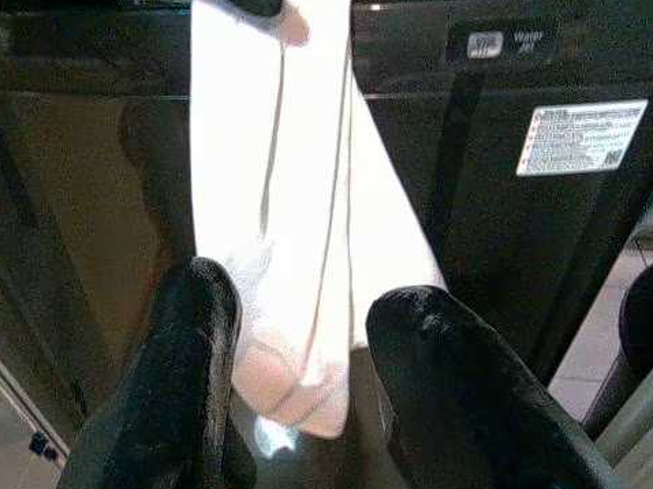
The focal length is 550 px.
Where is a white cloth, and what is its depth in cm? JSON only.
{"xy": [303, 213], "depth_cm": 35.5}
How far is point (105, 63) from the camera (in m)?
0.349
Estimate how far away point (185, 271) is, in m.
0.095
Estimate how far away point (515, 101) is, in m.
0.317
